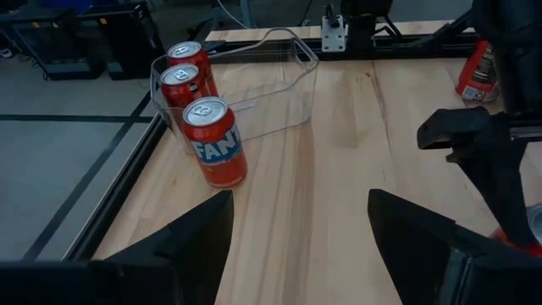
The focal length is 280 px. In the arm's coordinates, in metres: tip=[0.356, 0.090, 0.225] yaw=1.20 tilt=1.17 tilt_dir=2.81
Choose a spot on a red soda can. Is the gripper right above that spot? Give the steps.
Red soda can: pixel (183, 87)
Going straight down, the gripper lands: below the image
Gap right in the image ~ -0.145 m
Gap up in the image ~ 0.273 m
Image right, in the arm's axes = (cos(yaw), sin(yaw)) = (cos(1.20), sin(1.20)) = (0.362, 0.932)
Image up, in the arm's axes = (-sin(yaw), cos(yaw)) = (-0.932, 0.362)
Move = gap right * image right + gap up * image up = -0.145 * (0.362, 0.932) + 0.273 * (-0.932, 0.362) = (-0.307, -0.036) m
Goal = tip + move = (0.356, 0.090) + (-0.307, -0.036) = (0.049, 0.054) m
Length of the move = sqrt((-0.307)**2 + (-0.036)**2) = 0.309 m
Lined up (within 0.02 m)? 0.309 >= 0.02, so no
